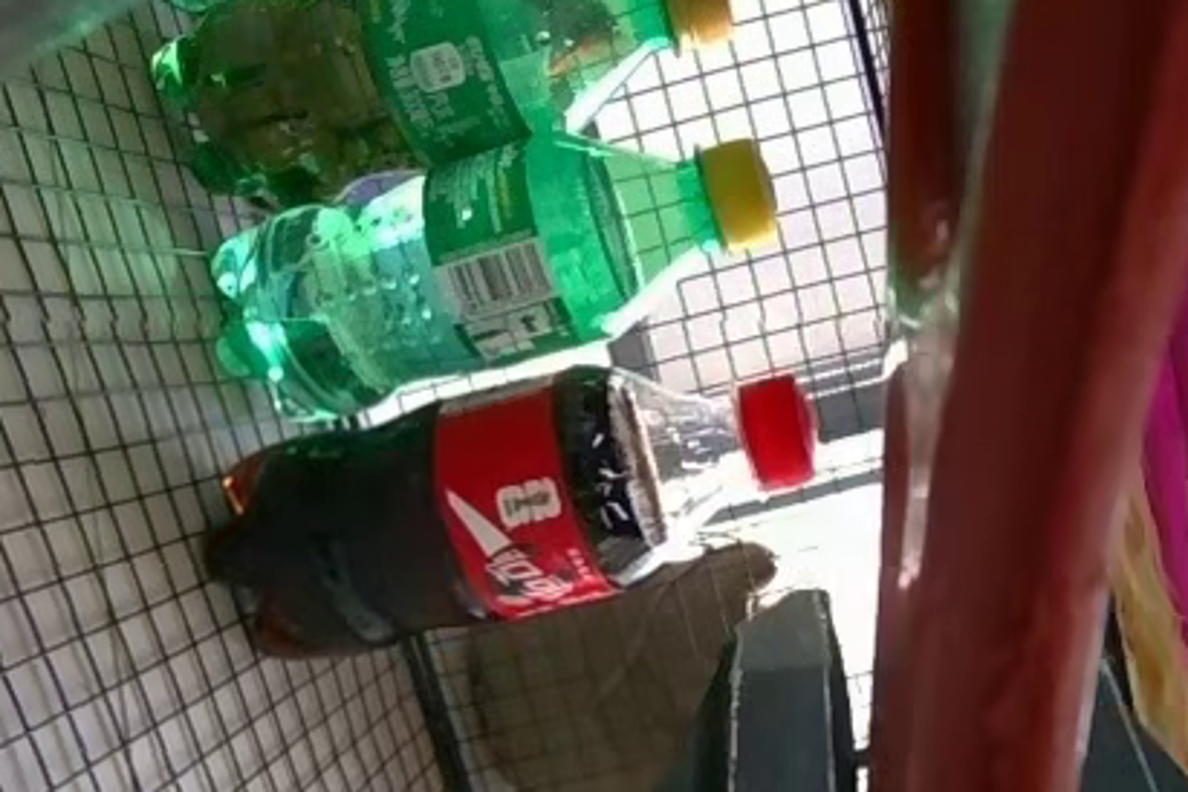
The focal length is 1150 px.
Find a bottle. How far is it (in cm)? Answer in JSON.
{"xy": [521, 504], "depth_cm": 27.1}
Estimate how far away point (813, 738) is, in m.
0.07
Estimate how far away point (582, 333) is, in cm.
31.5
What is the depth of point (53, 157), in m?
0.26
